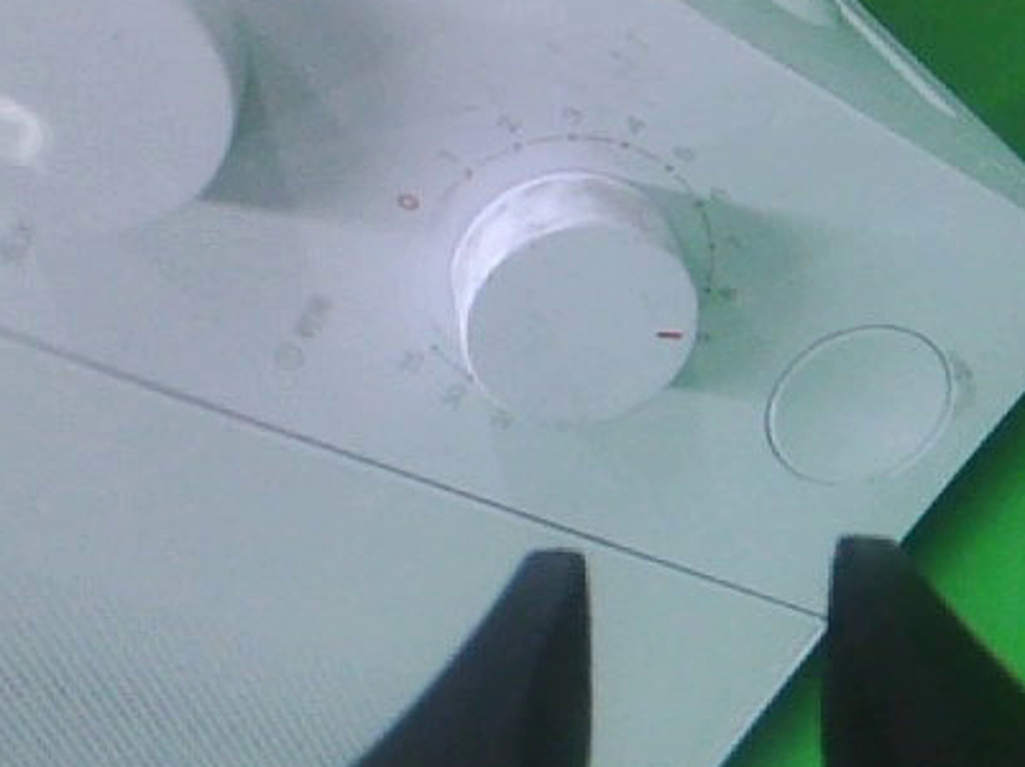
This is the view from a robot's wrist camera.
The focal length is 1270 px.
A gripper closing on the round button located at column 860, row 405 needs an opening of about 3.4 centimeters.
